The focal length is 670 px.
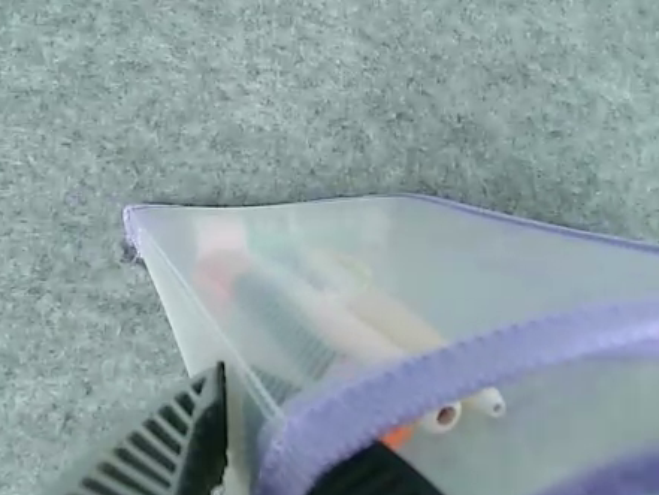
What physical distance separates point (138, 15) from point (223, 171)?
78mm

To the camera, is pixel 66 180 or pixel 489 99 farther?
pixel 489 99

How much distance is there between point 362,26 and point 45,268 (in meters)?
0.181

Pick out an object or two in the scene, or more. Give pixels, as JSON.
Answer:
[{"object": "pouch", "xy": [523, 277]}]

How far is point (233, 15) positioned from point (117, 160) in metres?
0.086

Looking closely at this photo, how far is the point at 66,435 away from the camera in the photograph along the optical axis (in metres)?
0.263

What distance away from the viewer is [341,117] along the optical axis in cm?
31.5

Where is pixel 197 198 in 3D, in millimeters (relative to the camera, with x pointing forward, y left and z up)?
(292, 57, 22)

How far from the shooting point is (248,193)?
29.8 centimetres

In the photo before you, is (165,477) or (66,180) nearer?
(165,477)

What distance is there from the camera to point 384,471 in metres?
0.103

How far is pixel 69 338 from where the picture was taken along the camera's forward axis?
0.269 m

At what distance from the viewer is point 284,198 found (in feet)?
0.990

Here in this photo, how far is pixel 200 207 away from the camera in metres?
0.291

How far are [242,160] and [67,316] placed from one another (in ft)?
0.329

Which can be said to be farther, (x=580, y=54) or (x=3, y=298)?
(x=580, y=54)

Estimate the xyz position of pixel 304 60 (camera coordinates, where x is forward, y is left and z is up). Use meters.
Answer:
(0.314, 0.012, 0.086)

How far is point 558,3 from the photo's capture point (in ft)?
1.158
